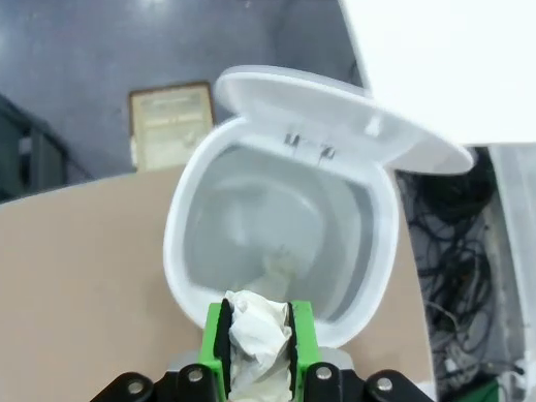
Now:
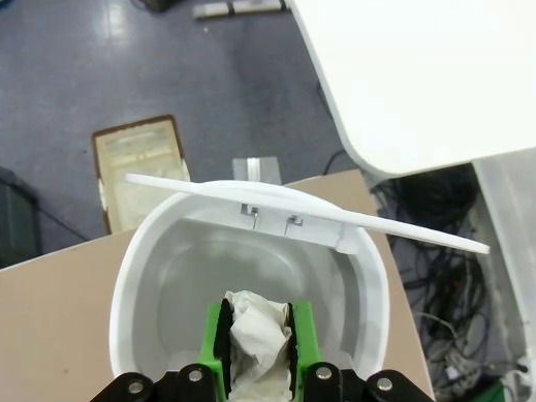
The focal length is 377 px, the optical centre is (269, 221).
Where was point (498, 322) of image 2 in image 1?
[500, 322]
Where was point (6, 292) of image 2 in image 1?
[53, 213]
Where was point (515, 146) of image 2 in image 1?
[528, 140]
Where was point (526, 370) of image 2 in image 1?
[522, 373]
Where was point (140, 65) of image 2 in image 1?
[180, 32]
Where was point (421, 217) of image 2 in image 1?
[438, 207]
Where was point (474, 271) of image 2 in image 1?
[482, 267]
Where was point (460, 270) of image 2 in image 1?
[469, 264]
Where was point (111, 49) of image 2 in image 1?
[152, 14]
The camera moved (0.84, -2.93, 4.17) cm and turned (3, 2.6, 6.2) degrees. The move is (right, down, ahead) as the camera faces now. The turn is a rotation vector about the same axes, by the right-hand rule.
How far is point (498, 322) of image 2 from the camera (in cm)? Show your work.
Same point in image 1: (500, 322)
Lens distortion: too large to triangulate
Depth by eye ≈ 132.2 cm
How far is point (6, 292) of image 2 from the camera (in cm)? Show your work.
Same point in image 1: (53, 213)
Lens distortion: too large to triangulate
Depth by eye ≈ 26.0 cm
